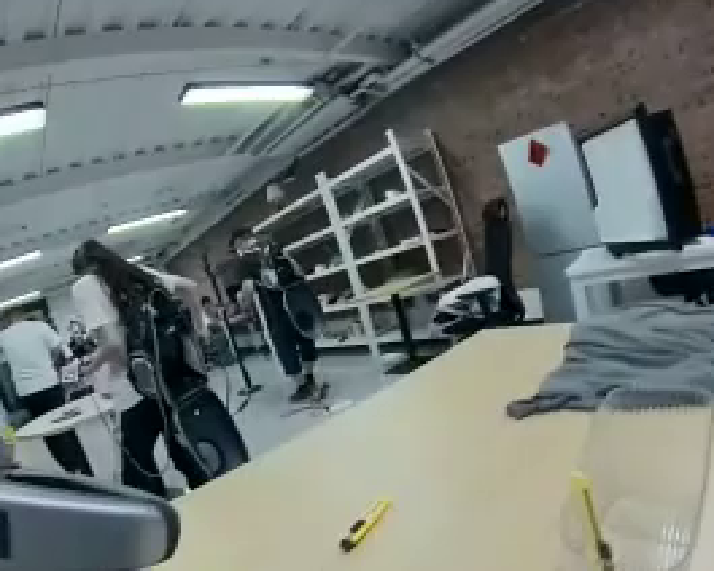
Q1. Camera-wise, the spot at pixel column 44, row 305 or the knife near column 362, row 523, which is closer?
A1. The knife near column 362, row 523

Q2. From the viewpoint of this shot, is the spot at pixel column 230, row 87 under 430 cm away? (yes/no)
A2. Yes

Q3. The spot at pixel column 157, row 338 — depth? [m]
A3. 1.446 m

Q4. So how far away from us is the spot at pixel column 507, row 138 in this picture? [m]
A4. 3.894 m

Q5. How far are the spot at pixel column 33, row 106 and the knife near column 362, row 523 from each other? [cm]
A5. 283.6 cm

